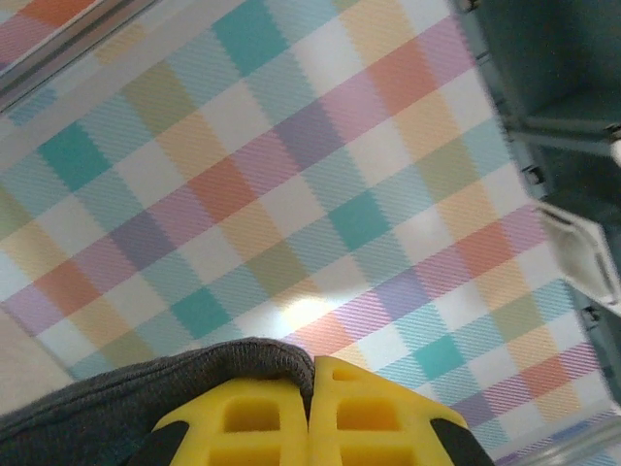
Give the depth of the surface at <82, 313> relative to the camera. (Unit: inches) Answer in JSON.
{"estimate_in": 28.3}
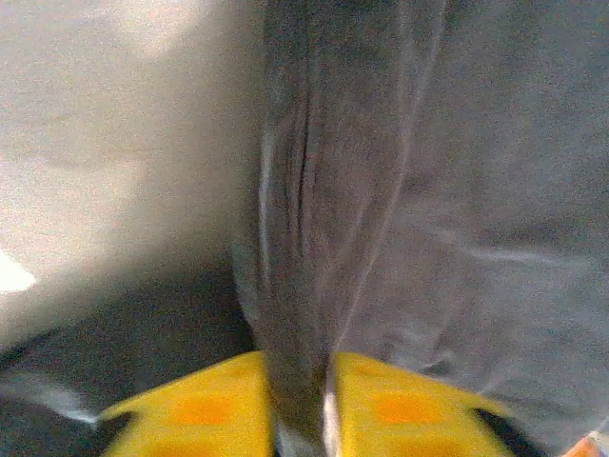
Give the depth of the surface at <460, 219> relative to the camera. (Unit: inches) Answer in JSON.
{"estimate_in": 6.9}
